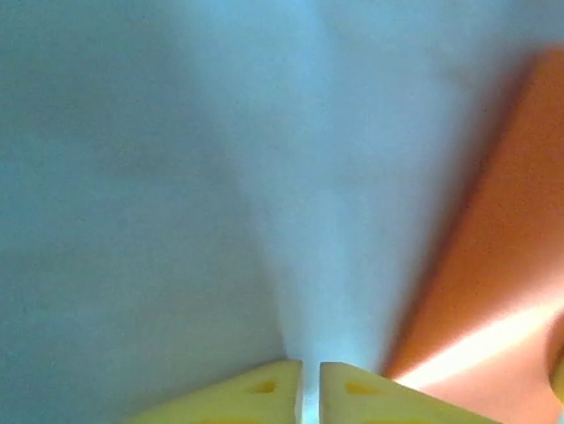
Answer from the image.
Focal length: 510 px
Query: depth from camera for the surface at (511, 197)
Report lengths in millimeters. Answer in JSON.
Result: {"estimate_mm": 109}
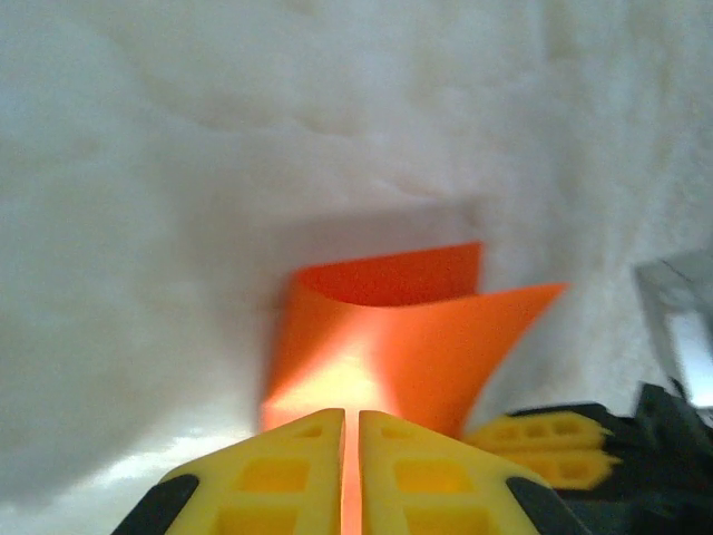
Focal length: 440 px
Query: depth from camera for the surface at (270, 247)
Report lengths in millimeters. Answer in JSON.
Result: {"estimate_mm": 103}
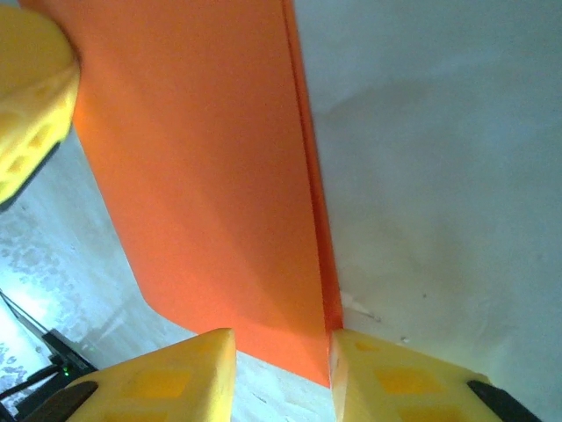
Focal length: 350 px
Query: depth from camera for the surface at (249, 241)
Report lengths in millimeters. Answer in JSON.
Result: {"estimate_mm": 95}
